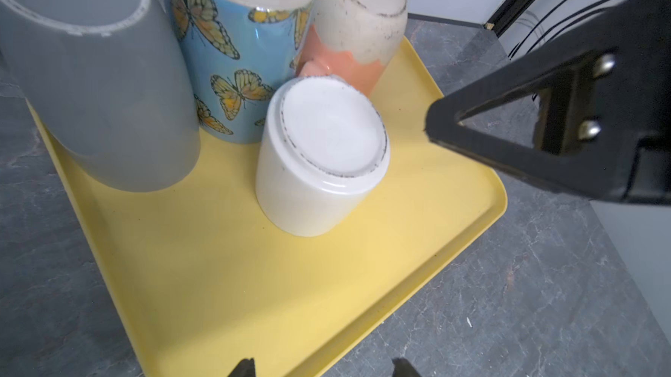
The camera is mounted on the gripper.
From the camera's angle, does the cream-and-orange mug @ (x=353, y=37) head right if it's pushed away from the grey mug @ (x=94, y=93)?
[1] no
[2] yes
2
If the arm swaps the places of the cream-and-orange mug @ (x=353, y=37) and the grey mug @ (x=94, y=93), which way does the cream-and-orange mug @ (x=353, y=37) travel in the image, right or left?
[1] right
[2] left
2
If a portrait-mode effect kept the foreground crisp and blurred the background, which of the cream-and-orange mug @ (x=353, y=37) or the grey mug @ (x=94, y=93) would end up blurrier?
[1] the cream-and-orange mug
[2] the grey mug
1
